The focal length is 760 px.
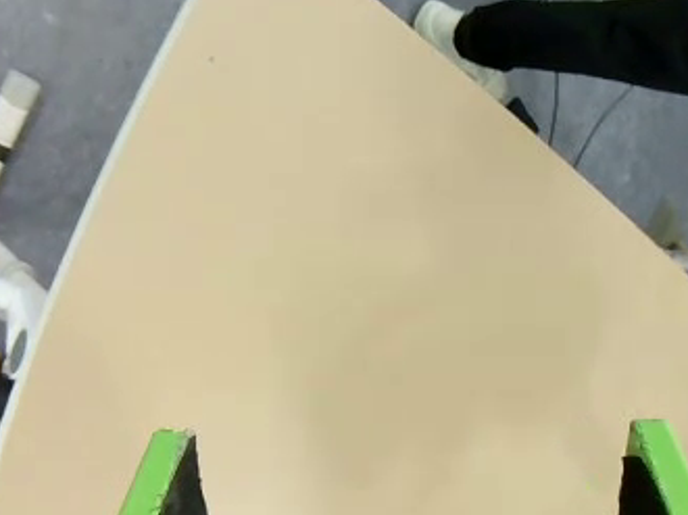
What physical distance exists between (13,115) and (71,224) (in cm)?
20.5

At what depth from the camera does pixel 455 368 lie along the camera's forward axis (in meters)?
0.56

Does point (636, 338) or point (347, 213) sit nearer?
point (347, 213)

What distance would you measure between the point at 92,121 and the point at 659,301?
89.8 cm

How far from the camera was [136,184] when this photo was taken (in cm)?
38.3

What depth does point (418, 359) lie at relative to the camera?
21.00 inches

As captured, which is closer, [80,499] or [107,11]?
[80,499]

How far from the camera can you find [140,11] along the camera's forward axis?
46.77 inches

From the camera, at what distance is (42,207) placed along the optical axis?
1.15 meters

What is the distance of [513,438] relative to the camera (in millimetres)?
626

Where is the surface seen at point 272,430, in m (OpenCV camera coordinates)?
(-0.046, 0.108, 0.466)

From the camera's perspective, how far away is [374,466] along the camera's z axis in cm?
52.7

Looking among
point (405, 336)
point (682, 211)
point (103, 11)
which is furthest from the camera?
point (682, 211)

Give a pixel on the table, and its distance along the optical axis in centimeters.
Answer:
(363,307), 49.3 centimeters

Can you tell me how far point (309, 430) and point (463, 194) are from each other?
19.5 centimetres

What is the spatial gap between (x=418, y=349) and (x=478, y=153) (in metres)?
0.15

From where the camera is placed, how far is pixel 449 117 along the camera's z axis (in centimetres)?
50.8

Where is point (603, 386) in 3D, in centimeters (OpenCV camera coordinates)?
(25.1, 12.7, 70.1)
